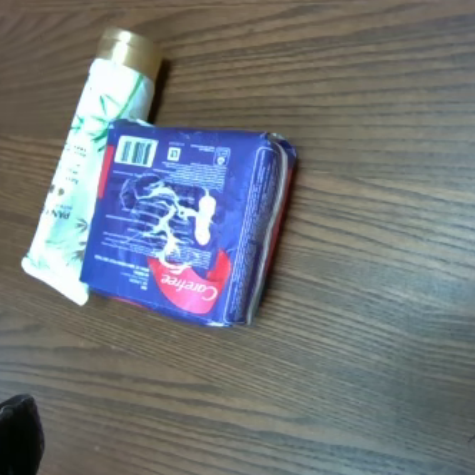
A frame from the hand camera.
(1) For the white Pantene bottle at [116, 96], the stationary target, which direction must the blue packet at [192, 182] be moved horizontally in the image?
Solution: left
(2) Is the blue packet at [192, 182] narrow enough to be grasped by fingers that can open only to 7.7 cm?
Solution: No
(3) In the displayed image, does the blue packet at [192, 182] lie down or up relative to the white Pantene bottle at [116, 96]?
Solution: down
